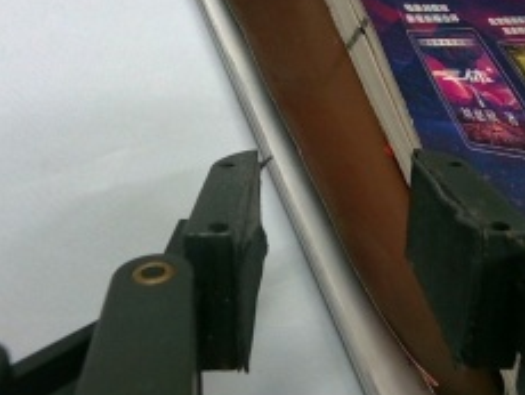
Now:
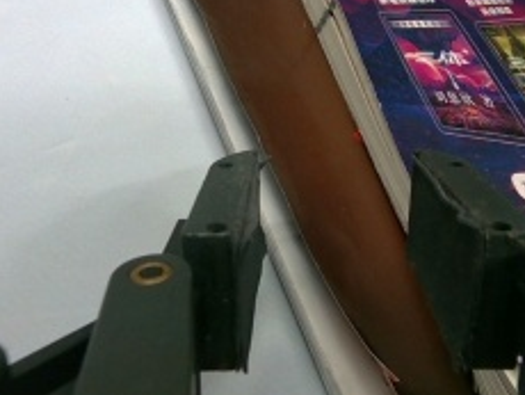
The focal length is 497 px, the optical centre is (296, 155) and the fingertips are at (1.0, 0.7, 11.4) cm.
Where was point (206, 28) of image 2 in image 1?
[247, 45]
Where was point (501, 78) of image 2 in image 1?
[523, 97]
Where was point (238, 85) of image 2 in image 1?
[279, 100]
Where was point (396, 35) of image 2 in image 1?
[423, 53]
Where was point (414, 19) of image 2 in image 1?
[440, 37]
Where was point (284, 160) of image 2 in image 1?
[323, 173]
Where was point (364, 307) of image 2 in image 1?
[400, 314]
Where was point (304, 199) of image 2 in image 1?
[343, 210]
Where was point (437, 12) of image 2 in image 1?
[461, 31]
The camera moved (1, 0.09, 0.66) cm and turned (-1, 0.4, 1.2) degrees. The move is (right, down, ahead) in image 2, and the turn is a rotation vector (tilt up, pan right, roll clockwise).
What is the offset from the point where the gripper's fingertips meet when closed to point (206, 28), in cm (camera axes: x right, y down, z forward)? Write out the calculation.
In image 1: (247, 45)
Lens distortion: small
Corrected for the turn = (247, 45) rotated by (1, -0.4, -1.2) degrees = (241, 37)
Disparity in x = 241 - 206 = 35 px
Pixels from centre = 241 - 296 = -55 px
Depth = (focal length * move right - pixels from centre * move ahead) / disparity = (497 * 1 - (-55) * 0.66) / 35 = (497 - (-36.3)) / 35 = 533.3 / 35 = 15.2 cm
Right of the camera = (x - centre x) * depth / focal length = (206 - 296) * 15.2 / 497 = -2.8 cm
Down from the camera = (y - centre y) * depth / focal length = (28 - 155) * 15.2 / 497 = -3.9 cm
Offset = (right, down, depth) - fingertips = (-2.8, -3.9, 15.2) - (1.0, 0.7, 11.4) = (-3.8, -4.6, 3.8) cm
Would the fingertips close on that exact spot? no
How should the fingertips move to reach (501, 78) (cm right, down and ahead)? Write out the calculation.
In image 1: (523, 97)
Lens distortion: small, but the point shifts too little to triangulate reliably
Depth by eye: about 18.8 cm
Right of the camera = (x - centre x) * depth / focal length = (501 - 296) * 18.8 / 497 = 7.8 cm
Down from the camera = (y - centre y) * depth / focal length = (78 - 155) * 18.8 / 497 = -2.9 cm
Offset = (right, down, depth) - fingertips = (7.8, -2.9, 18.8) - (1.0, 0.7, 11.4) = (6.8, -3.6, 7.4) cm
Would the fingertips close on that exact spot? no
